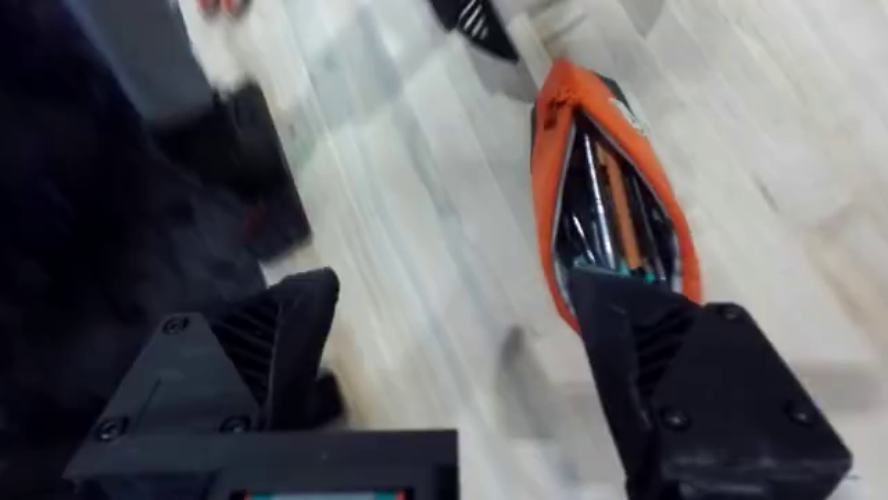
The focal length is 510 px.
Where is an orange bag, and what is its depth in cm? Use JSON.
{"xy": [612, 224], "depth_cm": 39.2}
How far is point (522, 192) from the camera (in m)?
0.455
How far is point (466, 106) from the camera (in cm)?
48.6
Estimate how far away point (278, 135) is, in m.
0.559
